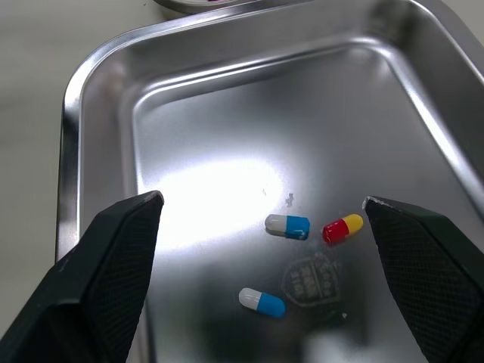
**How long is the red-yellow capsule from one end to the other?**
2.0 cm

**Along the viewing direction, how far away is the red-yellow capsule?**
13.3 cm

